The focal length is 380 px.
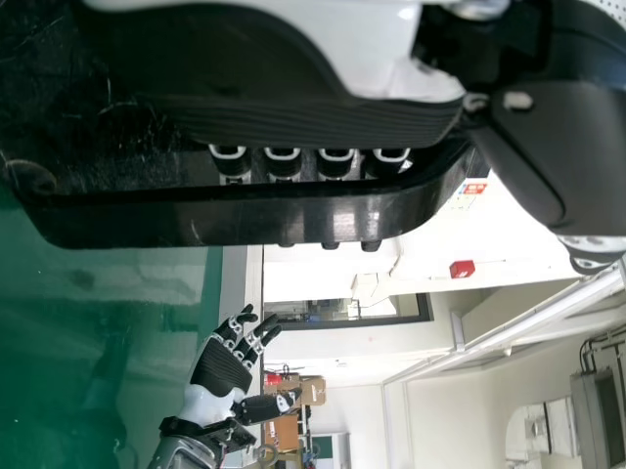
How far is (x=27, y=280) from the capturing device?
199 mm
